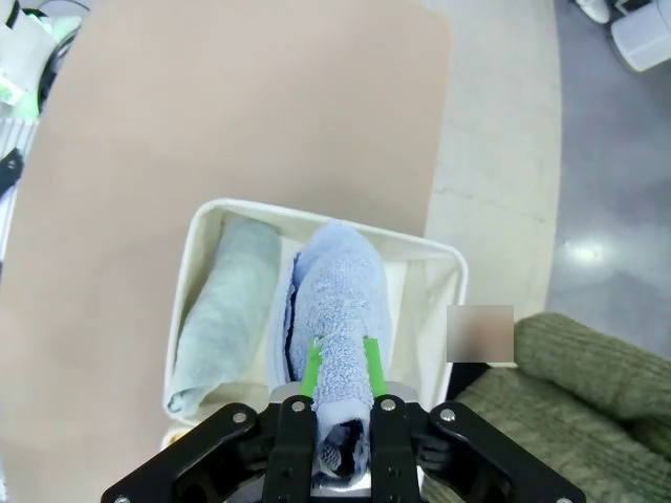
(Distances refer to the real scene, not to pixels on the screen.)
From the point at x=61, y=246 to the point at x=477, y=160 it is 61 inches.
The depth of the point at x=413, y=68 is 21 inches.
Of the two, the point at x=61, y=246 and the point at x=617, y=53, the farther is the point at x=617, y=53.
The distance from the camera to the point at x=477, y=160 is 60 inches.
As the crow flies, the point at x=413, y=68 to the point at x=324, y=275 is 19 inches.
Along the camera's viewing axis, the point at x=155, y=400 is 17 inches out.
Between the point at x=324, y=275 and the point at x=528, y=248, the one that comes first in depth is the point at x=324, y=275.
